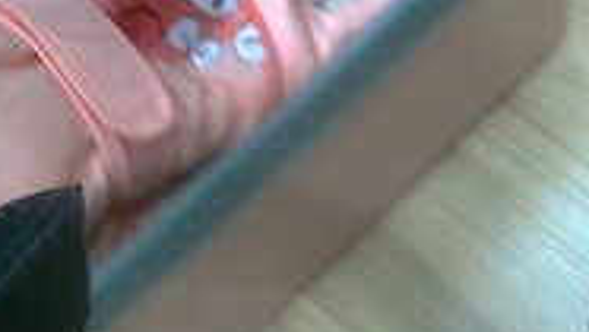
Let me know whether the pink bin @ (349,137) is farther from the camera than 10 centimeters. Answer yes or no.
yes

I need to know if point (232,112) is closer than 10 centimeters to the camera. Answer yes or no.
no

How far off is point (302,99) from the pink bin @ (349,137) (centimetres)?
3 centimeters

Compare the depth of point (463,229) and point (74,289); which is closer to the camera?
point (74,289)

